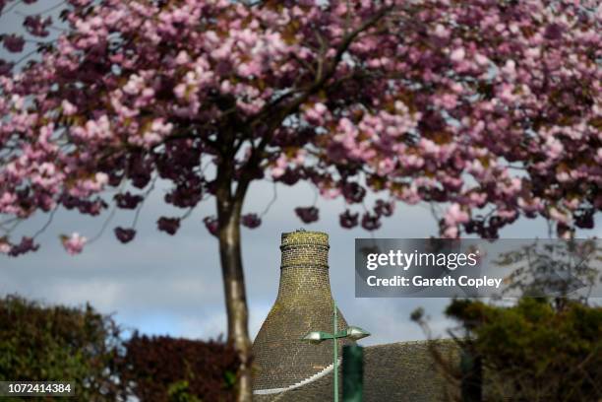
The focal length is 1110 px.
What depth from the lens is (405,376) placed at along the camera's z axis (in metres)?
56.7

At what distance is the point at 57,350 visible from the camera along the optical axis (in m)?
19.0

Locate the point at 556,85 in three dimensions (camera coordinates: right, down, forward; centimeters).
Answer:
(493, -223, 2150)

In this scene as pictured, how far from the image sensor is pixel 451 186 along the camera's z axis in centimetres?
1931

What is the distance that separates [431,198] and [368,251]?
6.38 feet

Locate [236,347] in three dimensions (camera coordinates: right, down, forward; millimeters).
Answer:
(-1126, 2552, 19438)

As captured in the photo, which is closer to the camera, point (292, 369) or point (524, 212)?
point (524, 212)

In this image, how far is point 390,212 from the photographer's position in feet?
68.8

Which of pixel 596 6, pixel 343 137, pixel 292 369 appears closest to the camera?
pixel 343 137

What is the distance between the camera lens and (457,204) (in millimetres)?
18984

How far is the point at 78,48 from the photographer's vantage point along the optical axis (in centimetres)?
2009

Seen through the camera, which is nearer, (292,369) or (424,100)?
(424,100)

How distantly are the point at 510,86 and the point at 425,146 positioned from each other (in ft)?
7.28

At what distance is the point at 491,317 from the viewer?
1919 cm

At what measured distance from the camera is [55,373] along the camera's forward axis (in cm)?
1891

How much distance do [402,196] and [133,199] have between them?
6.64 meters

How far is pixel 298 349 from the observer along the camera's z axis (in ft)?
246

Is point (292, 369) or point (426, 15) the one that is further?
point (292, 369)

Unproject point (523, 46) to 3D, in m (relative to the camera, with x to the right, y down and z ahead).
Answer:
(3.99, -2.76, 19.94)

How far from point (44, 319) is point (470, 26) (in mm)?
9152

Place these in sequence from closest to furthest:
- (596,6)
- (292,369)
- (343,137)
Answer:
1. (343,137)
2. (596,6)
3. (292,369)

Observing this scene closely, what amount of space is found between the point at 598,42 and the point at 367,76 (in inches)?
215

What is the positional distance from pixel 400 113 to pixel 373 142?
66 cm
